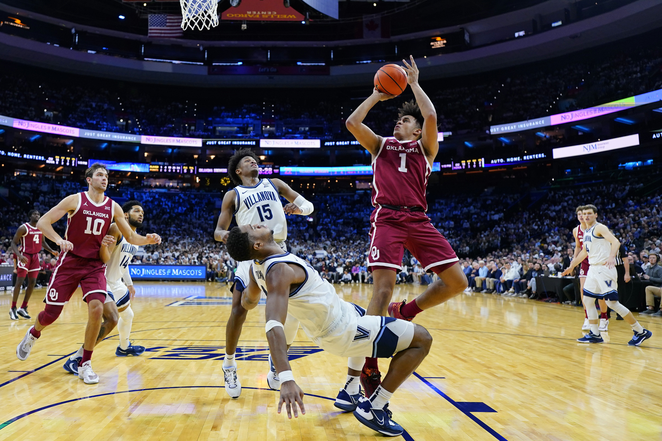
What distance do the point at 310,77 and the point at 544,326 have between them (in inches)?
1252

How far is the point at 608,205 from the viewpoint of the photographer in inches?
995

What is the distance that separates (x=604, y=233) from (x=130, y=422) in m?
6.75

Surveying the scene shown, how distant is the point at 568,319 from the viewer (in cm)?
984

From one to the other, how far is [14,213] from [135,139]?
9538 mm

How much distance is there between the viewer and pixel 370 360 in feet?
11.6

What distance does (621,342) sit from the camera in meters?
7.00

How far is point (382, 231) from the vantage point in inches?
159

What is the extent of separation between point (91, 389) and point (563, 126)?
109 feet

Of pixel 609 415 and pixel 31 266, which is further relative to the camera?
pixel 31 266

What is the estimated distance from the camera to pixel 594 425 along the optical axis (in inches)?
126

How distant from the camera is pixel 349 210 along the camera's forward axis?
124 feet

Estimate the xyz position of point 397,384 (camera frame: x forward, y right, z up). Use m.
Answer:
(3.06, 0.44, -1.08)

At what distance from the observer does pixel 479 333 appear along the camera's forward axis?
26.1ft

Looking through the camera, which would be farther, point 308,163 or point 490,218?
point 308,163

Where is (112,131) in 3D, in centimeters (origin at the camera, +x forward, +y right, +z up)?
(3506, -1644, 672)

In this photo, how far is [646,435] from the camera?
3002 mm

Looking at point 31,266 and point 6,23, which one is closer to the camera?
point 31,266

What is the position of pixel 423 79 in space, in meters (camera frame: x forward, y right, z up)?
(36.78, 7.31, 11.12)

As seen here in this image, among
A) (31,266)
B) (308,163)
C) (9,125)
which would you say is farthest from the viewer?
(308,163)

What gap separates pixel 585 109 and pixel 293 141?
796 inches

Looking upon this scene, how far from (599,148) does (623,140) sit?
1465mm

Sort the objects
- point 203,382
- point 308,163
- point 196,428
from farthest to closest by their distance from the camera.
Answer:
1. point 308,163
2. point 203,382
3. point 196,428
